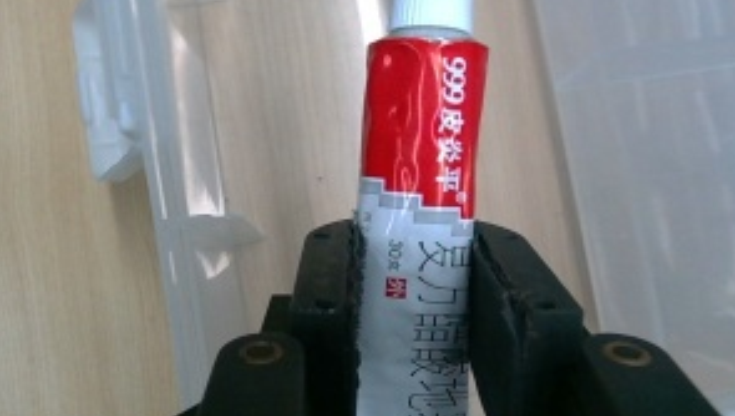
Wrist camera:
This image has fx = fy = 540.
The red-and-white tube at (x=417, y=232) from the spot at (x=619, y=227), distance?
217mm
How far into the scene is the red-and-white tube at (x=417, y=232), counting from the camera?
95mm
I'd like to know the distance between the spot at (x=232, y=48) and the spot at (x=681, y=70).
234mm
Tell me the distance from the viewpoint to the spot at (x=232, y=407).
61mm
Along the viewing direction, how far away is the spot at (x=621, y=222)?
277mm
